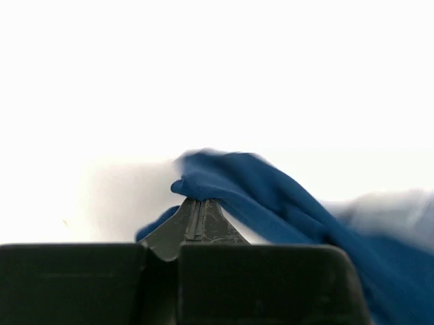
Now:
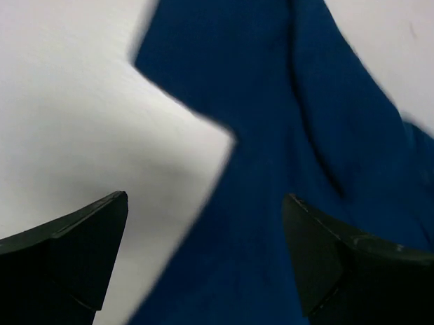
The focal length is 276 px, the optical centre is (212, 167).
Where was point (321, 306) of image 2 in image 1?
on the gripper
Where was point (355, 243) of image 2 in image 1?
on the gripper
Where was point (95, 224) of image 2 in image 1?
on the gripper
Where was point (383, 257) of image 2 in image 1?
on the gripper
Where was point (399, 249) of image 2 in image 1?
on the gripper
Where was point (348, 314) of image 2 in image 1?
on the gripper
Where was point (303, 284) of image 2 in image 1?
on the gripper
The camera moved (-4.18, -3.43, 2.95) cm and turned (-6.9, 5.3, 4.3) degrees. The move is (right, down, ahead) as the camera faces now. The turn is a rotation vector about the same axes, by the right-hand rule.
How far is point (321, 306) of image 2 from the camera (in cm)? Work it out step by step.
Same point in image 1: it moves with the camera, so can't triangulate
Depth ≈ 9.3 cm
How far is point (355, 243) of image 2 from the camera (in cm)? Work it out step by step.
Same point in image 1: it moves with the camera, so can't triangulate
Depth ≈ 7.8 cm
